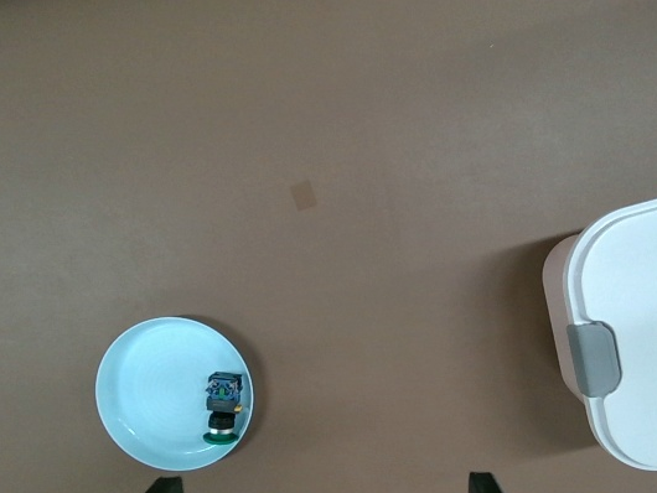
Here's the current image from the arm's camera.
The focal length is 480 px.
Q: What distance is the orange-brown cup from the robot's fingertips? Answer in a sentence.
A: I don't see the orange-brown cup anywhere in the frame.
